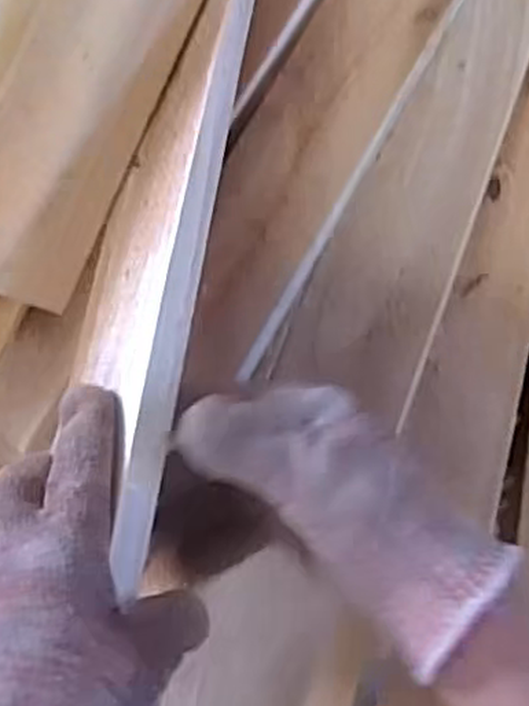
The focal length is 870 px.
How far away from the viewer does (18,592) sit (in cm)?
32.5

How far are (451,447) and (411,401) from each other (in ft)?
0.123

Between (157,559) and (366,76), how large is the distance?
0.281 meters

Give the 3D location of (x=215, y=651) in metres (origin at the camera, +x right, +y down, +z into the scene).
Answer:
(-0.025, 0.144, 0.467)

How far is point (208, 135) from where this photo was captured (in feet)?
1.316

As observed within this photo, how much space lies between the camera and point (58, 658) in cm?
31.3

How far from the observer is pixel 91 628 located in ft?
1.057

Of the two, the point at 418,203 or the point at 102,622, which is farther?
the point at 418,203

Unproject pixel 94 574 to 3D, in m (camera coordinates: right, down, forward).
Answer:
(-0.063, 0.078, 0.340)

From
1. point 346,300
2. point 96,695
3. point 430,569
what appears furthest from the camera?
point 346,300

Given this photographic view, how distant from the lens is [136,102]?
433mm

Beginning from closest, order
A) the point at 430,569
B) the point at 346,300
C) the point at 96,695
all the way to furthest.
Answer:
1. the point at 96,695
2. the point at 430,569
3. the point at 346,300

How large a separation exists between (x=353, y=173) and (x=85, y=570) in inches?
9.99

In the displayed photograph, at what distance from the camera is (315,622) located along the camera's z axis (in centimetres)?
46.0

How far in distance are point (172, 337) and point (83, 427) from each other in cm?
5.2

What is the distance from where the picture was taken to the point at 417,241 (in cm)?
47.8

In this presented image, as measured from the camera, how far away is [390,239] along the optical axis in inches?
18.96

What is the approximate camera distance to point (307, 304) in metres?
0.482

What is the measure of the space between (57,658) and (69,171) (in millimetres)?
223

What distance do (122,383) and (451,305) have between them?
20.4 cm

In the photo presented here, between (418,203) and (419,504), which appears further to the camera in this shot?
(418,203)

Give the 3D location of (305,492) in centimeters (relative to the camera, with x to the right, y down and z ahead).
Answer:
(1.6, 5.1, 35.3)
